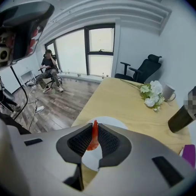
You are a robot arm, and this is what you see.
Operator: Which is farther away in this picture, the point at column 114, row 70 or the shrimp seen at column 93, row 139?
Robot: The point at column 114, row 70.
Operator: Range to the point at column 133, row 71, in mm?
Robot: 1313 millimetres.
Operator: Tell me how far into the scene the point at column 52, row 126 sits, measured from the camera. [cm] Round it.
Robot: 81 centimetres.
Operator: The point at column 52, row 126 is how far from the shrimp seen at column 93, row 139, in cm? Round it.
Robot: 116 centimetres.
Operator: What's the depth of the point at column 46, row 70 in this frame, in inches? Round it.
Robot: 56 inches.
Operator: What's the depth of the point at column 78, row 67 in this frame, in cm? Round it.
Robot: 218 centimetres.
